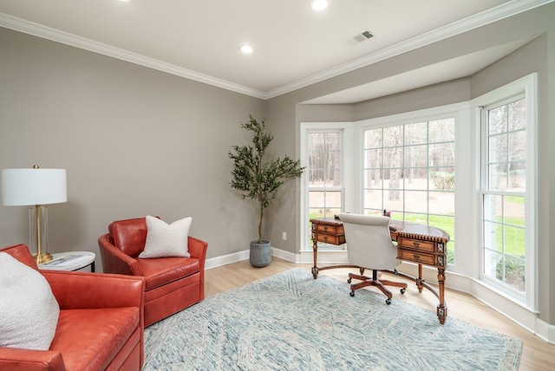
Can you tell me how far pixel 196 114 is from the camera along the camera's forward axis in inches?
143

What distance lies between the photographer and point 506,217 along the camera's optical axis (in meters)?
2.60

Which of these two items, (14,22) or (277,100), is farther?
(277,100)

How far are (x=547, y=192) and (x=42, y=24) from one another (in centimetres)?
467

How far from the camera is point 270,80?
12.5 feet

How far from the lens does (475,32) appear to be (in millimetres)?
2350

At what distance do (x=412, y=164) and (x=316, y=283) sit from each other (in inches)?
79.8

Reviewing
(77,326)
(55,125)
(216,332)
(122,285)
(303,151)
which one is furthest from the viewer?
(303,151)

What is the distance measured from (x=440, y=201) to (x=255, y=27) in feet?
9.60

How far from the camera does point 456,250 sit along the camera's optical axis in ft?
10.1

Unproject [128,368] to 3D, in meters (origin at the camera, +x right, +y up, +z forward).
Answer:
(-0.89, -1.10, 1.55)

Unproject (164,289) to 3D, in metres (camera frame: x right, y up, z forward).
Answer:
(-1.01, -0.94, 2.31)

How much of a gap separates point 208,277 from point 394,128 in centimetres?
325

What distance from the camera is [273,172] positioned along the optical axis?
378cm

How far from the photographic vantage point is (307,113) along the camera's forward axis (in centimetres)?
398

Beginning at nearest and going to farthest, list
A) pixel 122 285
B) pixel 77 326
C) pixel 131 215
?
pixel 77 326
pixel 122 285
pixel 131 215

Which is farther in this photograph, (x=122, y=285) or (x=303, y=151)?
(x=303, y=151)

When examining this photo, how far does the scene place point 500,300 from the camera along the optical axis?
251 centimetres

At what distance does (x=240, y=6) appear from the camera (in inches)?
86.5

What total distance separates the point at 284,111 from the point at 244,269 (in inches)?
99.2

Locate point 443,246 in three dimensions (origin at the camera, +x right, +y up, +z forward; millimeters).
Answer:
(1488, -548, 2307)

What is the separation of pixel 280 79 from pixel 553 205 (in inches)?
128

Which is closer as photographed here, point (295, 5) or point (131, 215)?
point (295, 5)
